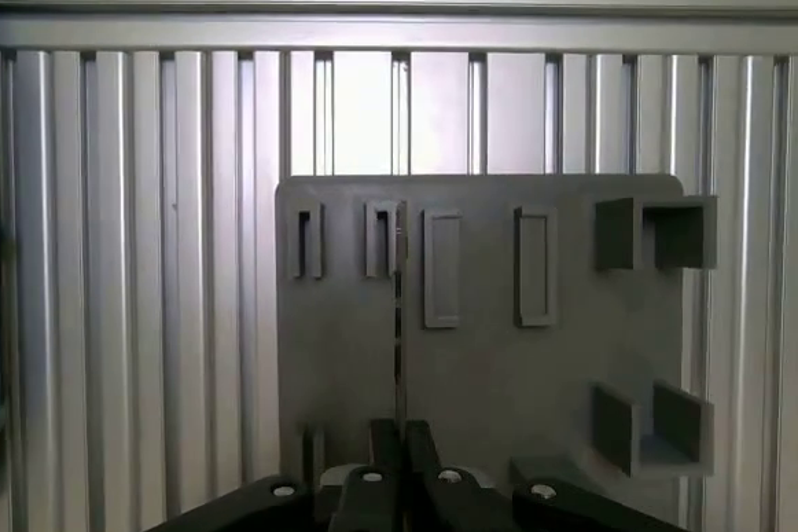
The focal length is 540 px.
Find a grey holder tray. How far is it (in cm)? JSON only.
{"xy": [543, 281], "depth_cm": 26.5}
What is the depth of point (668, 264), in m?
0.265
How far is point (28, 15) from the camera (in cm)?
27.4
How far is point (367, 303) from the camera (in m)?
0.271
